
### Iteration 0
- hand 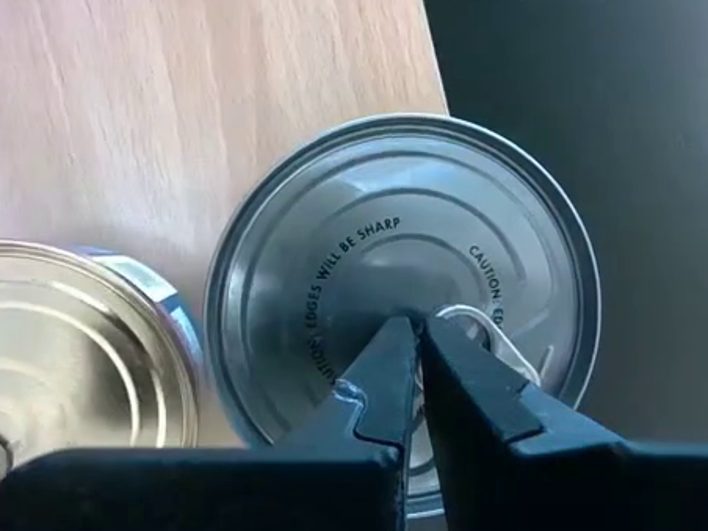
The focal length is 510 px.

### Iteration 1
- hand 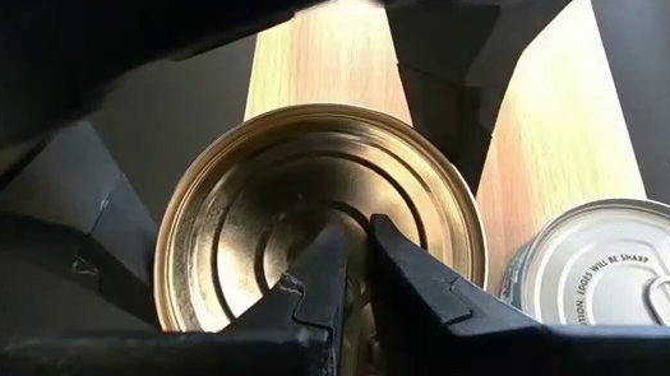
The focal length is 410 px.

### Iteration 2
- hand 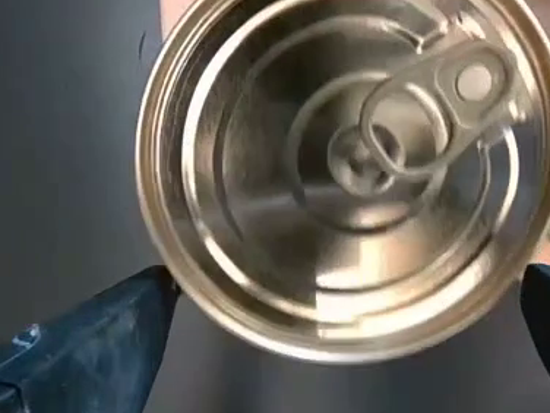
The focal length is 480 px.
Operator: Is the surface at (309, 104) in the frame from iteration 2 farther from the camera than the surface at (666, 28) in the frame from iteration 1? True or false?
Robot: False.
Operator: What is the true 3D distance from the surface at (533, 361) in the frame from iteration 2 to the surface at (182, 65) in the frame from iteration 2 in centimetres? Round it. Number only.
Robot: 26
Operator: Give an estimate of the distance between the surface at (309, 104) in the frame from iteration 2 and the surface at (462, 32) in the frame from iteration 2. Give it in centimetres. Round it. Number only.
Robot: 3
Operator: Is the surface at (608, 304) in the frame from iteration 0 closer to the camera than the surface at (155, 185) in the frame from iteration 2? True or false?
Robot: False.
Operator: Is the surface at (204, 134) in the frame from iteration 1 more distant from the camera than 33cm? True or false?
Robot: False.
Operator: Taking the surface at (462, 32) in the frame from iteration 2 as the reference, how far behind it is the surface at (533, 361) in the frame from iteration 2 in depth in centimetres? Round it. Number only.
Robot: 16
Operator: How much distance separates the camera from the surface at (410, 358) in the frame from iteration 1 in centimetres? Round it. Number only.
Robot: 7
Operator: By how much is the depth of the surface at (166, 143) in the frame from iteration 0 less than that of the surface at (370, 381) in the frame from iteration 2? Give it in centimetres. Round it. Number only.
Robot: 9
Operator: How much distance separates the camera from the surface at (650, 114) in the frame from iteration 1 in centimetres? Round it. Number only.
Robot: 19
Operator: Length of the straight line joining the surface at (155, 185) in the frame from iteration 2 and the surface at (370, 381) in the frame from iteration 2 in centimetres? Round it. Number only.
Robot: 20
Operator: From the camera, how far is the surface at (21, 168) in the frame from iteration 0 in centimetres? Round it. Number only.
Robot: 16
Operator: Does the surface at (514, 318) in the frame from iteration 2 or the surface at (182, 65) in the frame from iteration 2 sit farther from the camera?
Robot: surface at (514, 318) in the frame from iteration 2
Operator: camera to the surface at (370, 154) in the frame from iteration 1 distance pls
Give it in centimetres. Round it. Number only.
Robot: 11
